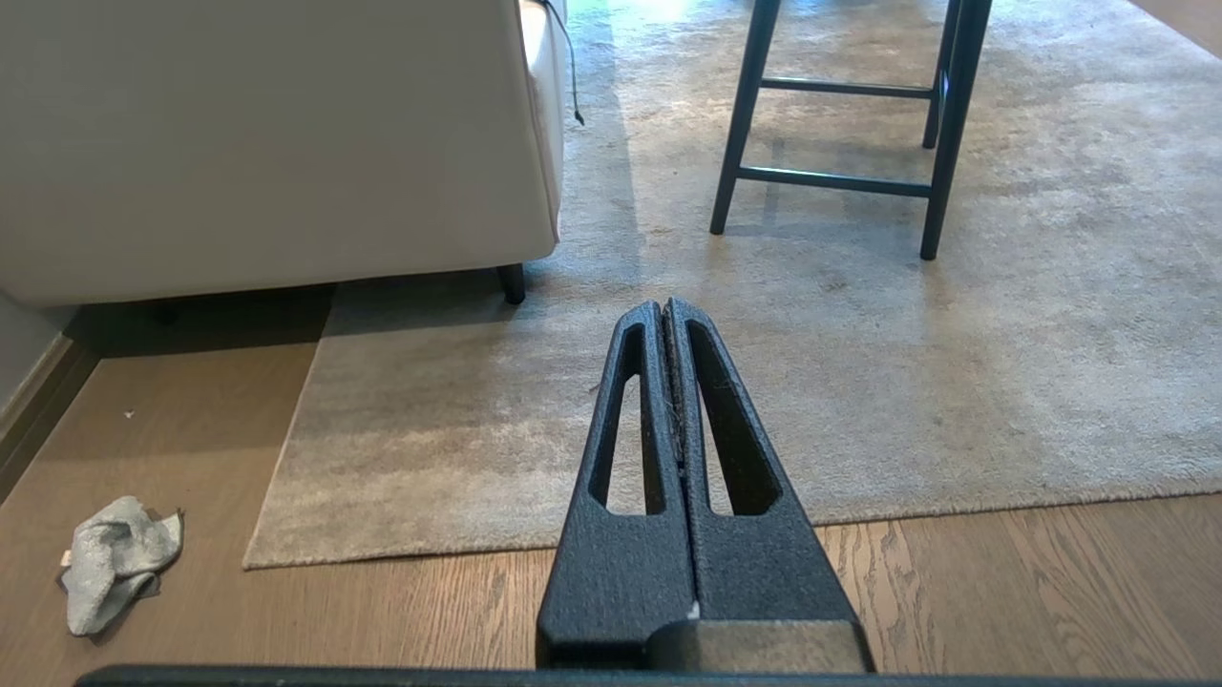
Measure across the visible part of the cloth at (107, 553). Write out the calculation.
Real span ≈ 11.2 cm
Opposite edges: (82, 524), (141, 591)
Apparent span = sqrt((141 - 82)^2 + (591 - 524)^2) = 89 px
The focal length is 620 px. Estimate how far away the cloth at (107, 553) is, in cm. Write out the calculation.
Depth = focal length * real span / apparent span = 620 * 11.2 / 89 = 78.0 cm
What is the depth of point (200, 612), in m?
0.78
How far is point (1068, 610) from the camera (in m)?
0.70
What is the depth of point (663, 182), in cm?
126.8
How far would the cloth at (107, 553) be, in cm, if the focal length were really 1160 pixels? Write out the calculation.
Depth = focal length * real span / apparent span = 1160 * 11.2 / 89 = 146.0 cm
